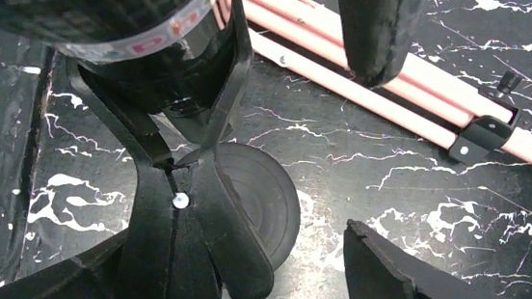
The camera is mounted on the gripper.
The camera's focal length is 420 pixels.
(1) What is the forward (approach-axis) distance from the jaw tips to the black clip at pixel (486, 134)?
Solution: Around 135 millimeters
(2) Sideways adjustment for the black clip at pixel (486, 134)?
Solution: Right 167 millimeters
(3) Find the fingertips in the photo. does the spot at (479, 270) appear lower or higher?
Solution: Lower
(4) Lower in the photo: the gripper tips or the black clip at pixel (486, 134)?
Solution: The gripper tips
